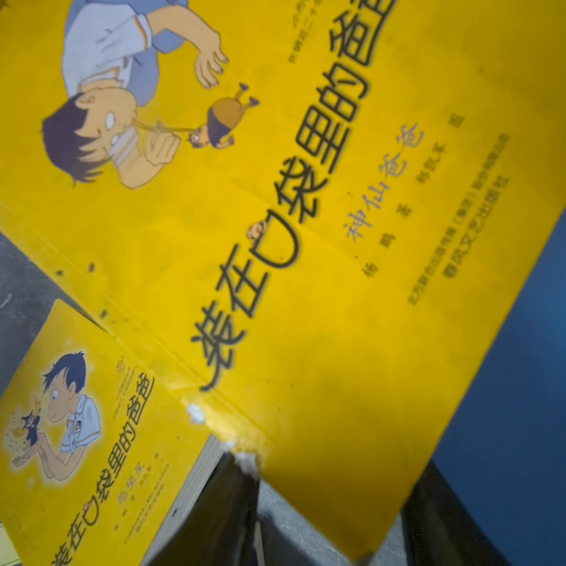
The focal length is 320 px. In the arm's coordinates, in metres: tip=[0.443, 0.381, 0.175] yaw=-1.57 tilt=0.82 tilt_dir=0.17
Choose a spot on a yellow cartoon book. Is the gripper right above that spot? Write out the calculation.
Yellow cartoon book: at (286, 183)
Spot straight below the gripper: (324, 453)
Offset right in the image ≈ -0.005 m
Offset up in the image ≈ 0.067 m
Image right, in the arm's axes = (cos(yaw), sin(yaw)) = (cos(-1.57), sin(-1.57)) = (0.001, -1.000)
Image up, in the arm's axes = (-sin(yaw), cos(yaw)) = (1.000, 0.001)
Move = offset right × image right + offset up × image up = -0.005 × (0.001, -1.000) + 0.067 × (1.000, 0.001) = (0.067, 0.005) m
Target = tip + move = (0.443, 0.381) + (0.067, 0.005) = (0.510, 0.386) m
Distance to move = √(0.067² + 0.005²) = 0.067 m
Lined up (within 0.02 m)? 0.067 ≥ 0.02, so no
